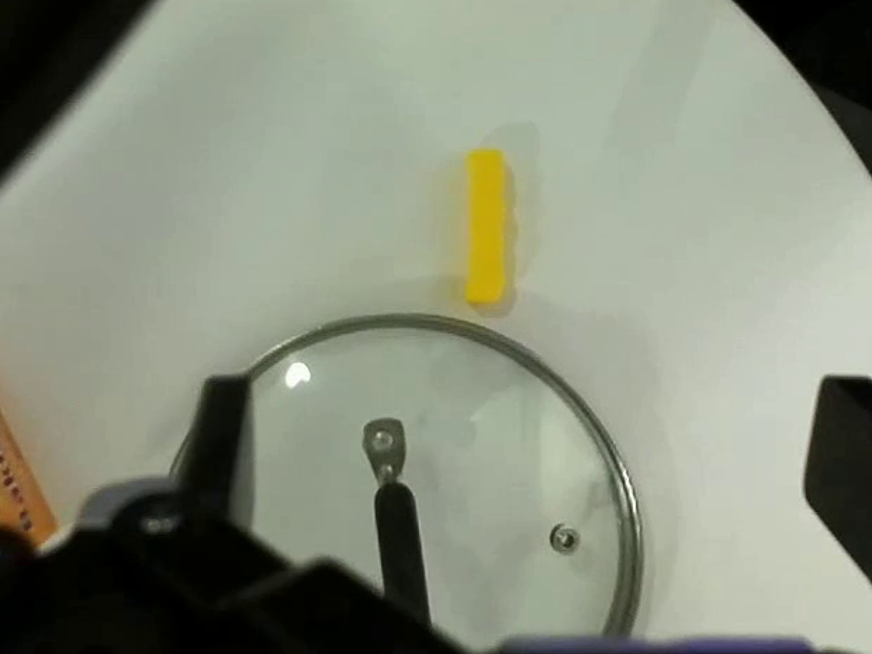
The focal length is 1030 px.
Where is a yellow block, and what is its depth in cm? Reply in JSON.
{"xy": [485, 225], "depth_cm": 35.8}
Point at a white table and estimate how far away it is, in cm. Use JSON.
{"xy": [270, 142], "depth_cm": 36.7}
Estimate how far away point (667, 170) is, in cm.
36.6
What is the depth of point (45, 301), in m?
0.369
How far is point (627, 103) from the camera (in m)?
0.366
